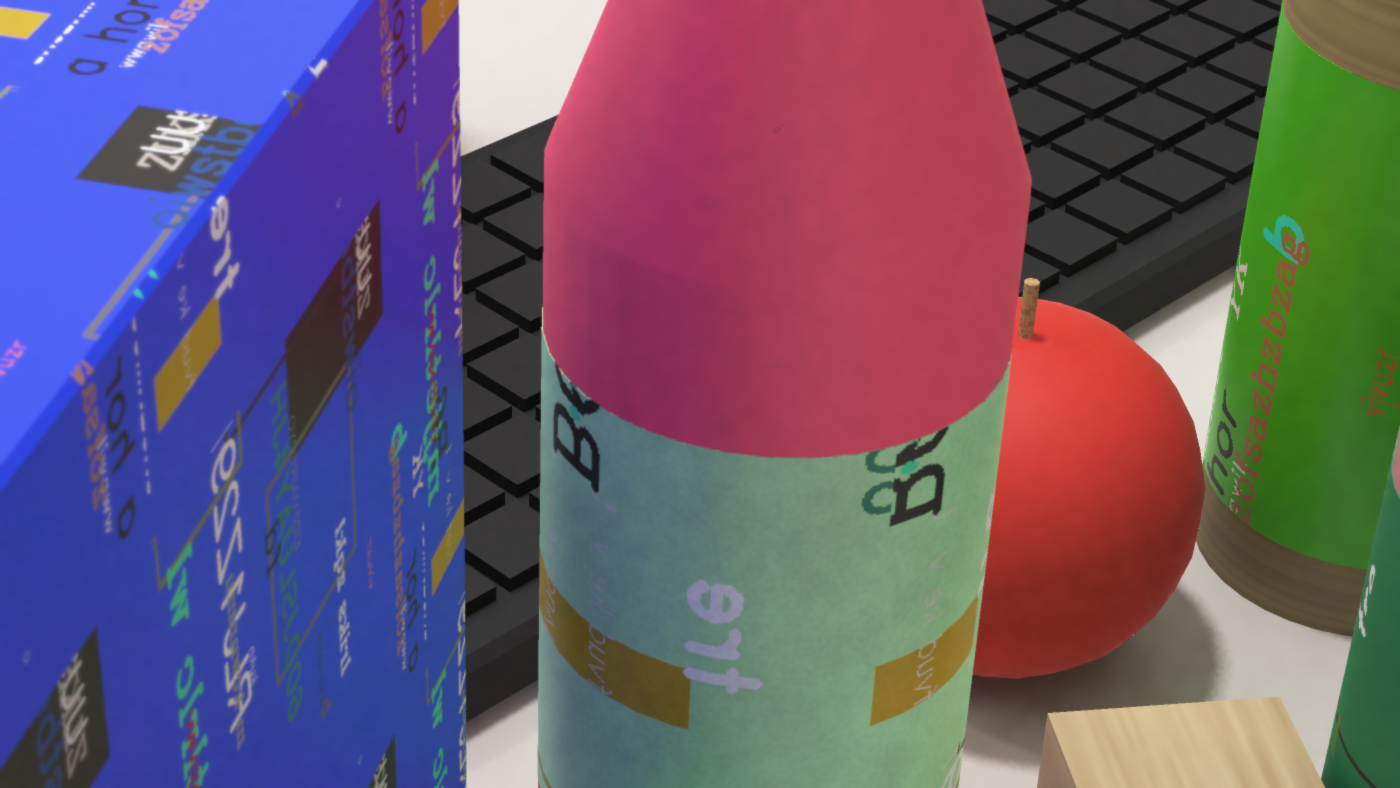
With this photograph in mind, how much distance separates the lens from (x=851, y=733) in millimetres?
355

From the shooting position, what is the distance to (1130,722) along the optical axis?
0.412 m

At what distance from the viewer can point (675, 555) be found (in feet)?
1.113

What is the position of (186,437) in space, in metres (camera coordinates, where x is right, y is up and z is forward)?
(-0.043, -0.004, 0.231)

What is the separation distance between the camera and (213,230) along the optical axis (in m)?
0.230

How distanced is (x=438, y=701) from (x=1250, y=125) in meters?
0.332

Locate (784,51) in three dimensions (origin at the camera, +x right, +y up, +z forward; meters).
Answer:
(0.009, 0.038, 0.308)

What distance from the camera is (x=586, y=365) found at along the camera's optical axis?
13.17 inches

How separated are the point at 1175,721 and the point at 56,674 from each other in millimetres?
235

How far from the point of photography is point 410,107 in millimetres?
280

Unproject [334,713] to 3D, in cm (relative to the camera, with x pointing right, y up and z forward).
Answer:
(-3.8, -3.3, 28.9)

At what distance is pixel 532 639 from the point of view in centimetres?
46.1

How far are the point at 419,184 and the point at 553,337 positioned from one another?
57 mm

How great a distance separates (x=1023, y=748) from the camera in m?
0.461

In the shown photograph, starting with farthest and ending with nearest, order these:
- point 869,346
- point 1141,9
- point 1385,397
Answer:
1. point 1141,9
2. point 1385,397
3. point 869,346

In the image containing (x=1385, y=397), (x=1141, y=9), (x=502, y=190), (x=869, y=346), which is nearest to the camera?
(x=869, y=346)

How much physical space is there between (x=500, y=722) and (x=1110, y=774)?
0.361 feet

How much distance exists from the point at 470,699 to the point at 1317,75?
171 mm

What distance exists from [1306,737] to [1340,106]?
0.107 metres

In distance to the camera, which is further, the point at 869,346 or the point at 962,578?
the point at 962,578

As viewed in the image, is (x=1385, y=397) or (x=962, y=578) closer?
(x=962, y=578)

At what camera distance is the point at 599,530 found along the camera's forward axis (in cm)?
34.5

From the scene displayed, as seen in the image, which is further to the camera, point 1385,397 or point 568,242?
point 1385,397
